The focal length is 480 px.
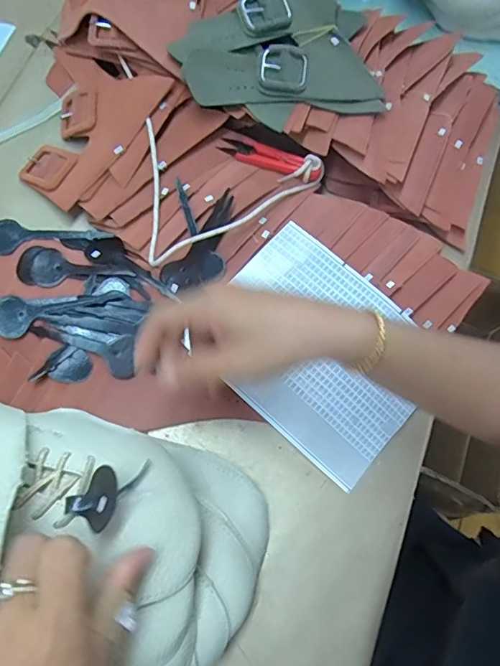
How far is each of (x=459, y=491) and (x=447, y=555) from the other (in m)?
0.228

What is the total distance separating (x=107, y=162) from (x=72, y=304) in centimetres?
14.9

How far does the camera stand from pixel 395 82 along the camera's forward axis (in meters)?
0.472

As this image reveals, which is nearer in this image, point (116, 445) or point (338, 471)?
point (116, 445)

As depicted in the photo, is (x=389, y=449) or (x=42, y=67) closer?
(x=389, y=449)

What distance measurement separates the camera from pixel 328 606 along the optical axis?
1.298ft

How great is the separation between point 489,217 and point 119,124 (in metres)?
1.195

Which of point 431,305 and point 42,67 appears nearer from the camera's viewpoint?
point 431,305

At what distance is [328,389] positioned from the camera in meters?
0.430

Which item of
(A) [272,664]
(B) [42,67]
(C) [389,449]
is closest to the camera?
(A) [272,664]

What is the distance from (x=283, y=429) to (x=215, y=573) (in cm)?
12.8

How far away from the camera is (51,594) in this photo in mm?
219

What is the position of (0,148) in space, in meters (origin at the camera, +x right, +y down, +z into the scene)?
(-0.258, -0.191, 0.500)

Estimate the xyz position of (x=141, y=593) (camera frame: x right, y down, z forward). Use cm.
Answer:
(-6.4, 15.5, 28.8)

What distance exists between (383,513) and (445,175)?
33.4 cm

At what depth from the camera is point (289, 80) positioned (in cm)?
45.1

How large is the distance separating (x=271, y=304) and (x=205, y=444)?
179mm

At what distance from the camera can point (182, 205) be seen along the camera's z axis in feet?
1.483

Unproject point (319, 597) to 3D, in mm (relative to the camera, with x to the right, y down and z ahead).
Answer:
(57, 217, 397)

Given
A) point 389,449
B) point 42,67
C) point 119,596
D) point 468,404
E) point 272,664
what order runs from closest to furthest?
1. point 119,596
2. point 468,404
3. point 272,664
4. point 389,449
5. point 42,67

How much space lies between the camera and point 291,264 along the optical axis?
0.445 meters

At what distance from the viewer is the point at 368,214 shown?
468 millimetres

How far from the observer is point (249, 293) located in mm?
309
